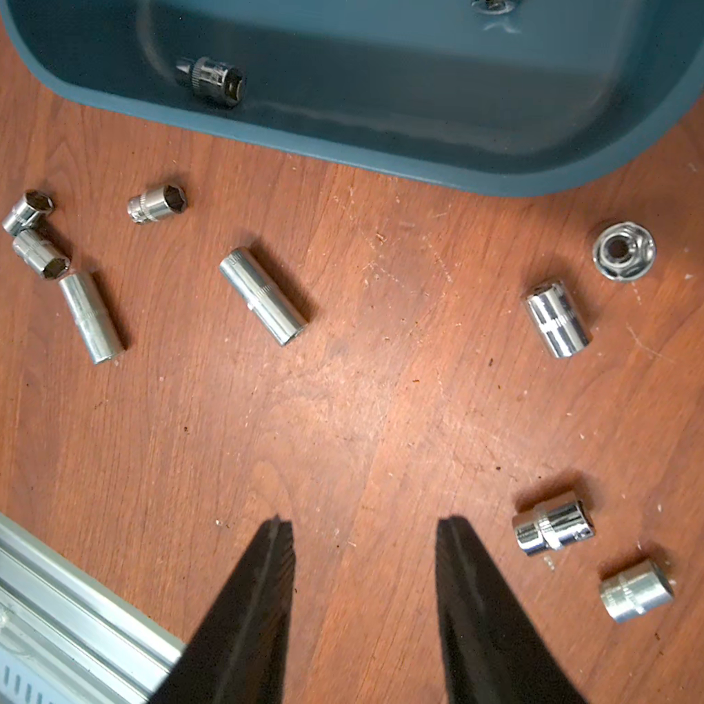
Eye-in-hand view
1. left or right of the jaws: the slim socket at [79, 289]
Left
2. Give me the side offset to the chrome socket at [552, 525], measured from the fingertips.
Right 7.1 cm
3. How far past the fingertips, in the pointing direction, is the slim socket at [79, 289]?
16.1 cm
